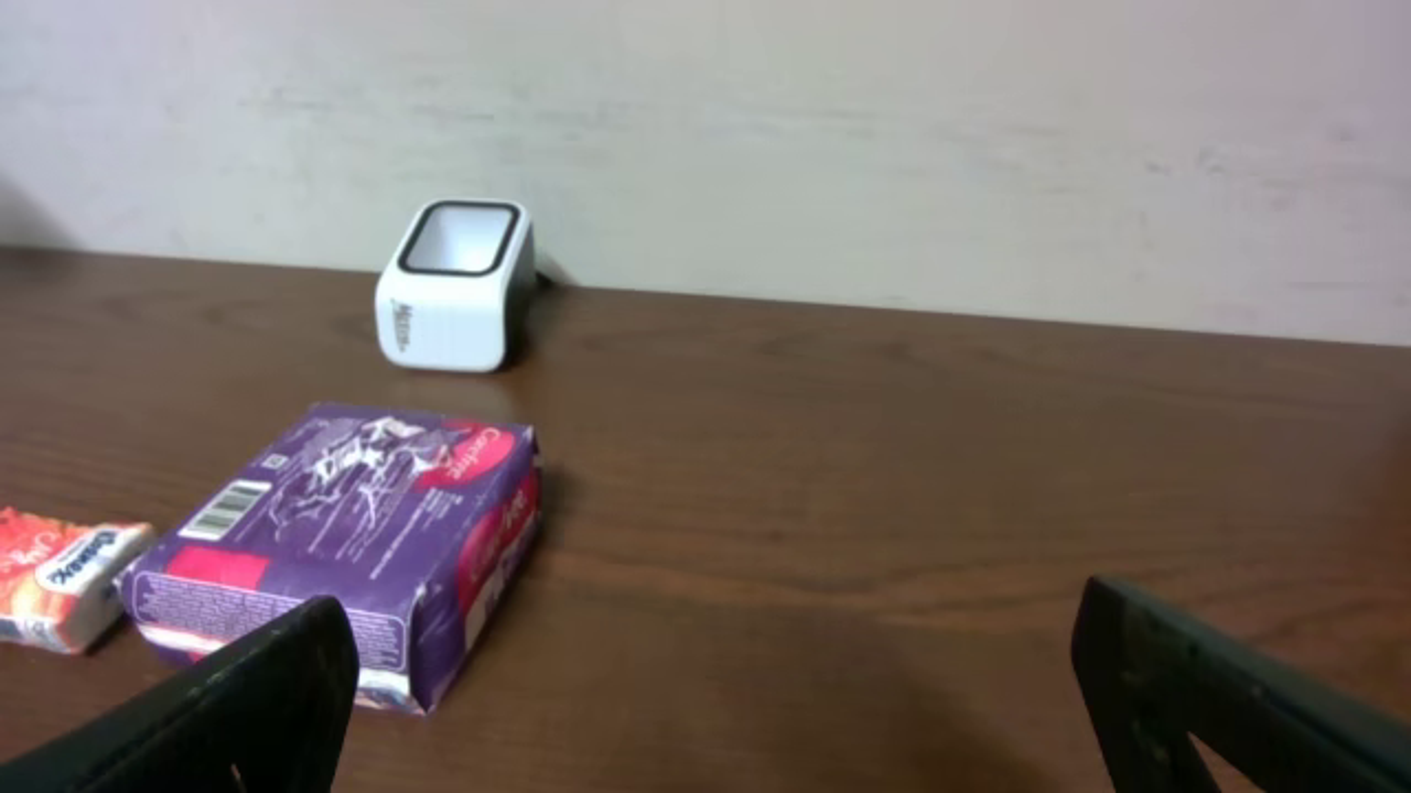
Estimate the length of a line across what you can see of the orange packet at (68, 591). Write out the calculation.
Real size ≈ 5.2 cm
Edges: (62, 650), (77, 525)
Size in pixels = √((77 − 62)² + (650 − 525)²) = 126 px
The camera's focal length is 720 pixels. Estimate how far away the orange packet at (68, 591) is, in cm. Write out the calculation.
Depth = focal length × real size ÷ size in pixels = 720 × 5.2 ÷ 126 = 29.7 cm
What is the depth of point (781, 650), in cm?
29.6
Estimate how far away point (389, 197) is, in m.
0.603
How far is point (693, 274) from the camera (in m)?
0.607
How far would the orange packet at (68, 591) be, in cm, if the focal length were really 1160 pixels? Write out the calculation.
Depth = focal length × real size ÷ size in pixels = 1160 × 5.2 ÷ 126 = 47.9 cm
